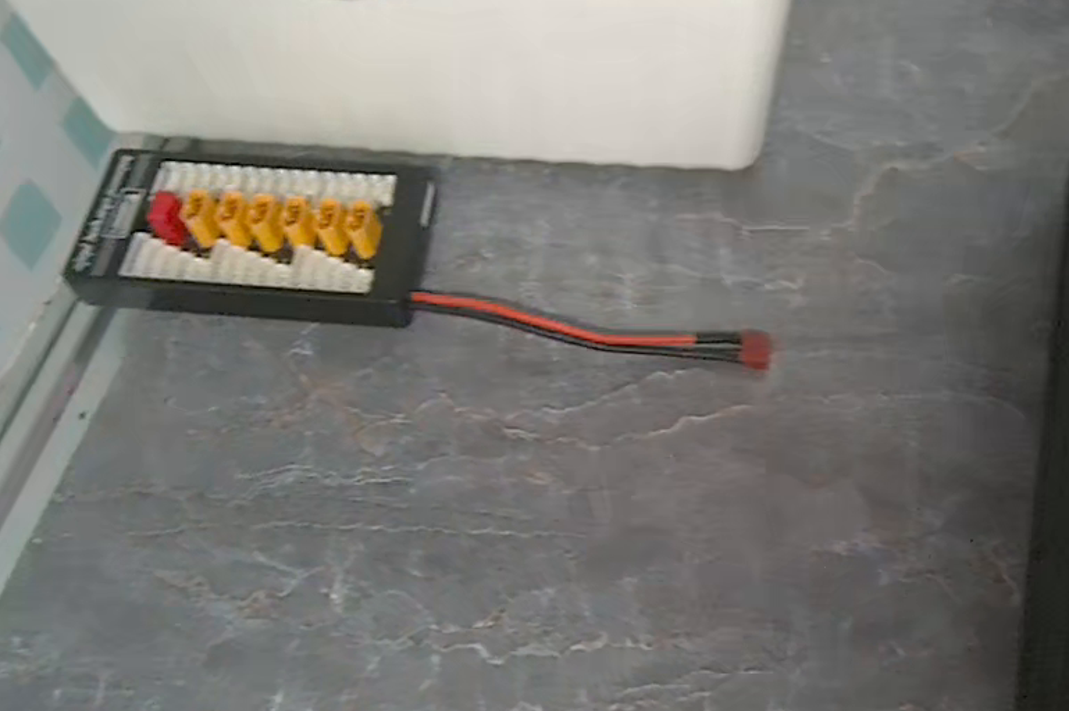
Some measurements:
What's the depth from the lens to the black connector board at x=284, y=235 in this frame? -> 39.4 cm
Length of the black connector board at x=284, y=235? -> 14.5 cm
